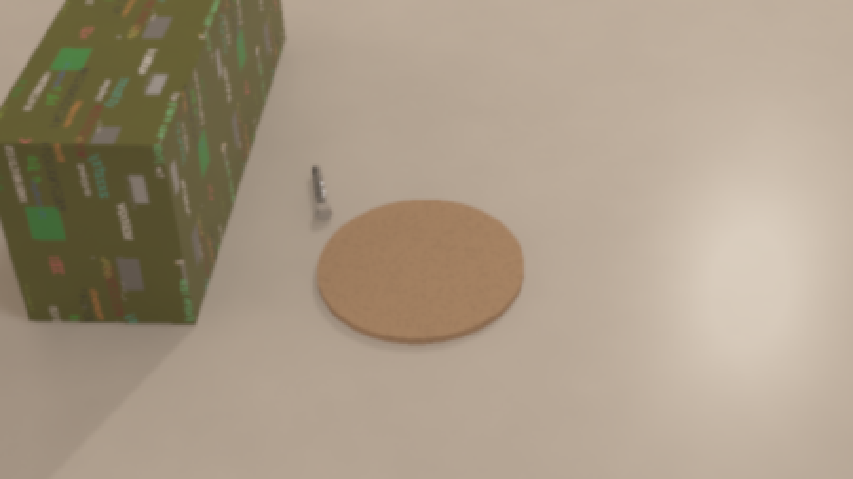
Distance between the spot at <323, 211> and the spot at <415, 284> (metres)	0.069 meters
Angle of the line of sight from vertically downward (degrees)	50°
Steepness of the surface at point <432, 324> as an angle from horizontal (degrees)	0°
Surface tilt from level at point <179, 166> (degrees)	90°
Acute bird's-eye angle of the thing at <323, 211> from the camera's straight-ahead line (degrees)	8°
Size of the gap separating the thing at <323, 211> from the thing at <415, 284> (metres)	0.010 meters
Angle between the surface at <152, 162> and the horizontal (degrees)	90°
